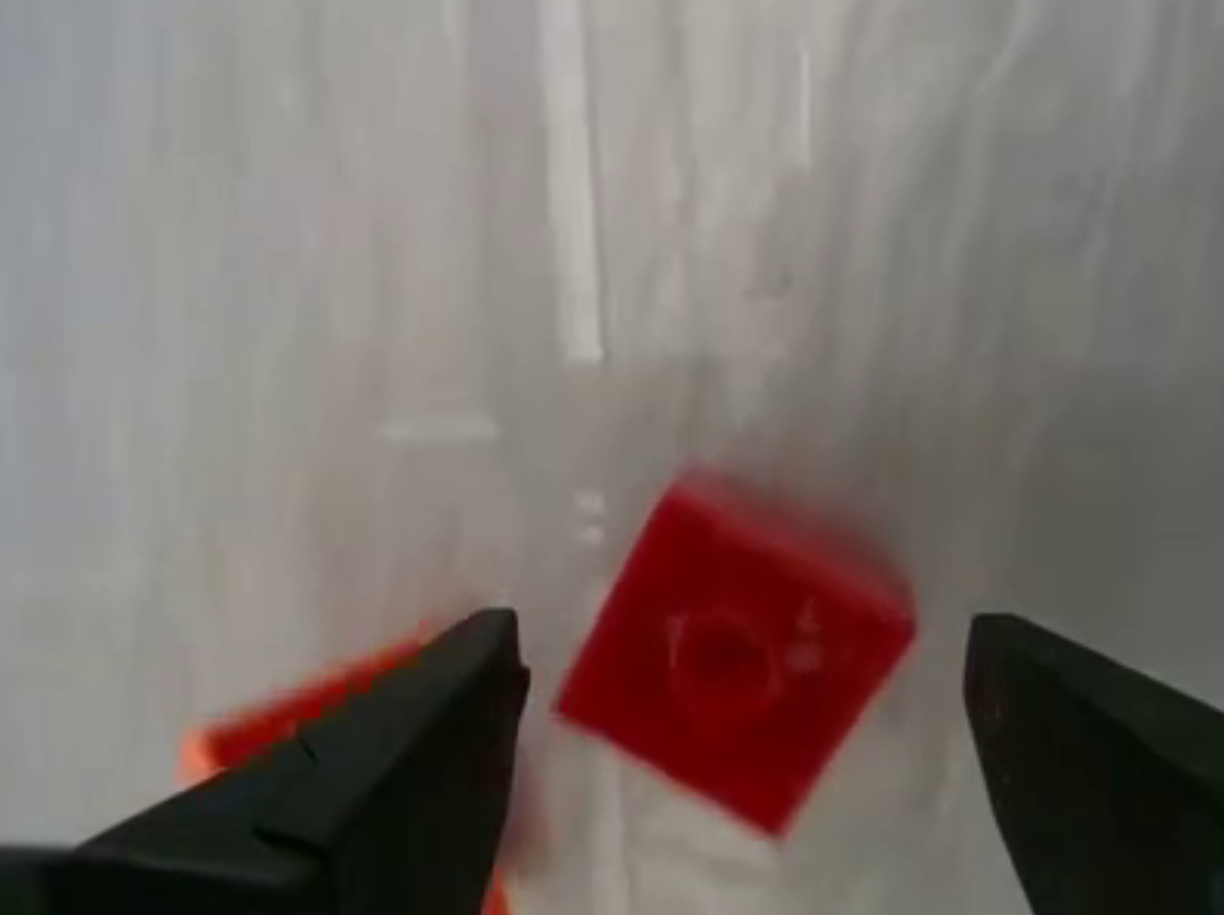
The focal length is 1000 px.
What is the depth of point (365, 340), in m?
0.14
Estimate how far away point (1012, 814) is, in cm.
9.4
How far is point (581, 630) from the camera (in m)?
0.14
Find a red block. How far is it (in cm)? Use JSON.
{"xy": [732, 654], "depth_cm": 11.8}
